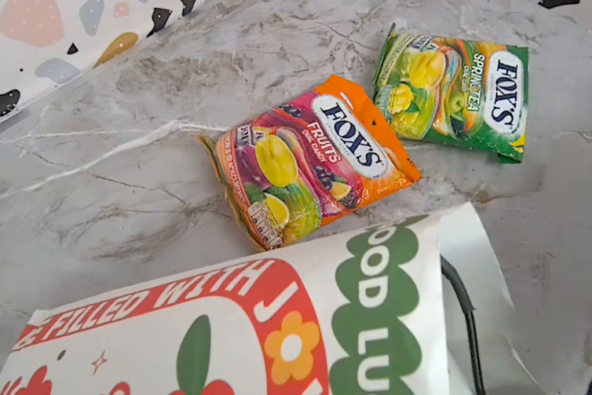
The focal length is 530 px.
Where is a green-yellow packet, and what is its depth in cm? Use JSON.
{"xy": [450, 85], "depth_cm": 49.8}
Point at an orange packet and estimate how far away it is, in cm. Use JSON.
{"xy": [314, 160], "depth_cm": 45.0}
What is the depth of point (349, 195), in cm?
44.1
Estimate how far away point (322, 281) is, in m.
0.15
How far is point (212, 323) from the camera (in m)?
0.17
